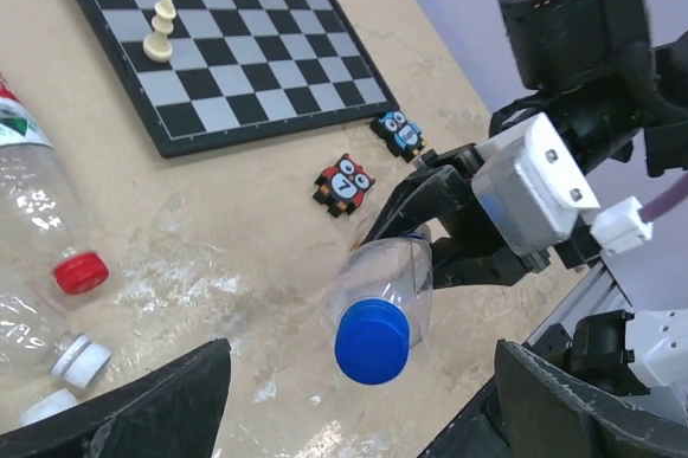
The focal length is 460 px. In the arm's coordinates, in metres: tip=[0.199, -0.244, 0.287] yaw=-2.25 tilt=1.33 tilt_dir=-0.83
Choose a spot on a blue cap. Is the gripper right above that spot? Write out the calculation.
Blue cap: at (372, 344)
Spot straight below the gripper: (193, 433)
Gap right in the image ≈ 0.019 m
Gap up in the image ≈ 0.011 m
Image right, in the arm's axes = (cos(yaw), sin(yaw)) = (cos(-2.25), sin(-2.25)) = (-0.628, -0.778)
Image up, in the arm's axes = (-sin(yaw), cos(yaw)) = (0.778, -0.628)
Move = gap right × image right + gap up × image up = 0.019 × (-0.628, -0.778) + 0.011 × (0.778, -0.628) = (-0.003, -0.022) m
Goal = tip + move = (0.199, -0.244) + (-0.003, -0.022) = (0.196, -0.266) m
Length of the move = √((-0.003)² + (-0.022)²) = 0.022 m
Lined up (within 0.02 m)? 0.022 ≥ 0.02, so no
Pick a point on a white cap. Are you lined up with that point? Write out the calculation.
White cap: at (85, 357)
Spot straight below the gripper: (193, 433)
Gap right in the image ≈ -0.083 m
Gap up in the image ≈ 0.039 m
Image right, in the arm's axes = (cos(yaw), sin(yaw)) = (cos(-2.25), sin(-2.25)) = (-0.628, -0.778)
Image up, in the arm's axes = (-sin(yaw), cos(yaw)) = (0.778, -0.628)
Move = gap right × image right + gap up × image up = -0.083 × (-0.628, -0.778) + 0.039 × (0.778, -0.628) = (0.082, 0.040) m
Goal = tip + move = (0.199, -0.244) + (0.082, 0.040) = (0.281, -0.204) m
Length of the move = √(0.082² + 0.040²) = 0.091 m
Lined up (within 0.02 m)? 0.091 ≥ 0.02, so no
